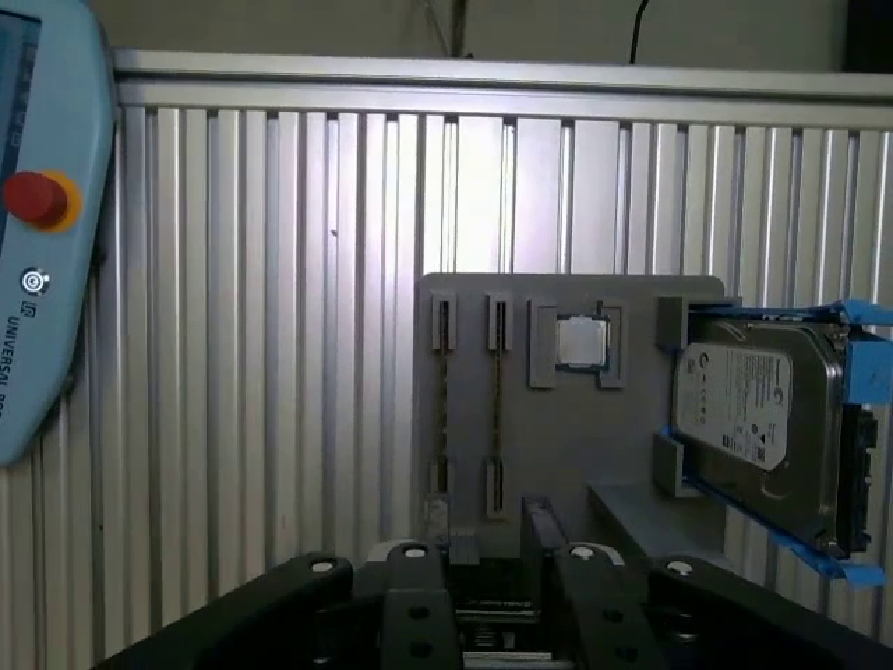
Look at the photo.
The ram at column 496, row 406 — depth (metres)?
0.369 metres
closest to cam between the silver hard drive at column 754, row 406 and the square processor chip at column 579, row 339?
The silver hard drive
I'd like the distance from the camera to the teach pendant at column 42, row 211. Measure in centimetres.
31.4 centimetres
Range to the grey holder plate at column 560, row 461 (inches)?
14.7 inches
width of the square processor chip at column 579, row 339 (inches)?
1.3 inches
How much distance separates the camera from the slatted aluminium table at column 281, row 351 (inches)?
14.7 inches
